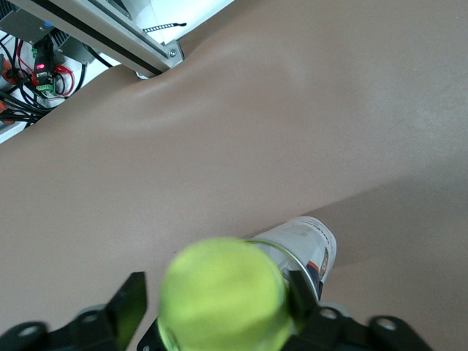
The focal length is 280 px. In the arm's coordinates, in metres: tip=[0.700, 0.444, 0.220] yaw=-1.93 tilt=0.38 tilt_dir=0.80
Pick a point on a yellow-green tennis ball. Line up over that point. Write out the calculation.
Yellow-green tennis ball: pixel (223, 303)
Spot straight below the gripper: (217, 279)
Gap right in the image: about 0.018 m
Gap up in the image: about 0.001 m
Image right, in the arm's axes = (cos(yaw), sin(yaw)) = (cos(-1.93), sin(-1.93)) = (-0.352, -0.936)
Image up, in the arm's axes = (-sin(yaw), cos(yaw)) = (0.936, -0.352)
Move = gap right * image right + gap up * image up = 0.018 * (-0.352, -0.936) + 0.001 * (0.936, -0.352) = (-0.005, -0.017) m
New position = tip + move = (0.700, 0.444) + (-0.005, -0.017) = (0.695, 0.427) m
Length of the move = sqrt((-0.005)^2 + (-0.017)^2) = 0.018 m
Lined up before moving (within 0.02 m)? 0.018 < 0.02, so yes
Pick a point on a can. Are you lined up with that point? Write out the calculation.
Can: pixel (301, 244)
Spot straight below the gripper: (217, 279)
Gap right in the image: about 0.043 m
Gap up in the image: about 0.012 m
Image right, in the arm's axes = (cos(yaw), sin(yaw)) = (cos(-1.93), sin(-1.93)) = (-0.352, -0.936)
Image up, in the arm's axes = (-sin(yaw), cos(yaw)) = (0.936, -0.352)
Move = gap right * image right + gap up * image up = 0.043 * (-0.352, -0.936) + 0.012 * (0.936, -0.352) = (-0.004, -0.044) m
New position = tip + move = (0.700, 0.444) + (-0.004, -0.044) = (0.696, 0.400) m
Length of the move = sqrt((-0.004)^2 + (-0.044)^2) = 0.044 m
Lined up (within 0.02 m)? 0.044 >= 0.02, so no
